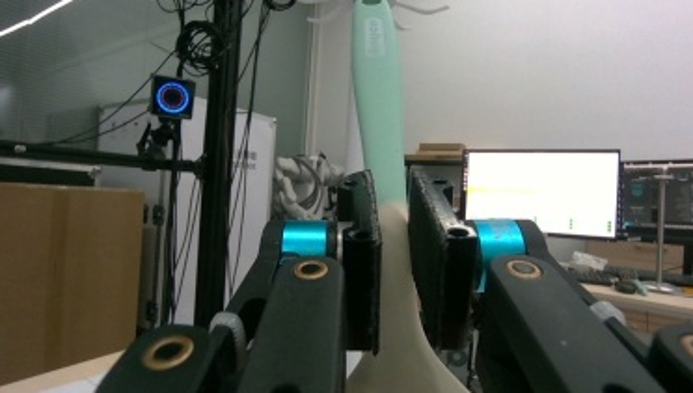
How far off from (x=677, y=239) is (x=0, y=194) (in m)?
2.478

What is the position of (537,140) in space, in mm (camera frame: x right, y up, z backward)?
(1342, 394, -2822)

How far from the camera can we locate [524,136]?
287.6cm

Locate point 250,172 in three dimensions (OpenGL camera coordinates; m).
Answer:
(-0.571, 0.145, -2.418)

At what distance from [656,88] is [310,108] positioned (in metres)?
2.529

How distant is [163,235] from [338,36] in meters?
2.285

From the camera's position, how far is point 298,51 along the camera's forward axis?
351.9cm

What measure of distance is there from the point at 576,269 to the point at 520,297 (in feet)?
5.865

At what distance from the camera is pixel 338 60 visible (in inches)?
136.67

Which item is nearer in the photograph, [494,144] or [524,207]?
[524,207]

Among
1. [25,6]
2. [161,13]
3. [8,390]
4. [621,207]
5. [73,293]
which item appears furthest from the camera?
[161,13]

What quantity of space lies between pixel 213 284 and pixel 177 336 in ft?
4.947

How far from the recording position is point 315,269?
6.9 centimetres

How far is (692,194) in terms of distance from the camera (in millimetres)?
1445

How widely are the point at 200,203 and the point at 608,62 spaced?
2639 millimetres

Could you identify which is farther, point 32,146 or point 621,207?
point 621,207

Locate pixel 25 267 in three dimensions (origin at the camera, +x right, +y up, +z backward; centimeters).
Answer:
(-121.1, -26.7, -153.0)

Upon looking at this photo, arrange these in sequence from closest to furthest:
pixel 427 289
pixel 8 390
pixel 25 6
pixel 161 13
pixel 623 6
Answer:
1. pixel 427 289
2. pixel 8 390
3. pixel 25 6
4. pixel 623 6
5. pixel 161 13

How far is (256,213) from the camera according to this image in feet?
8.109

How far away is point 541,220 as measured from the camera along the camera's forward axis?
64.80 inches

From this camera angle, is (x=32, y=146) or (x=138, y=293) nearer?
(x=32, y=146)

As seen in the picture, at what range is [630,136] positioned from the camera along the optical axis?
2505 mm

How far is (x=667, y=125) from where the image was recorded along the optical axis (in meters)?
2.402
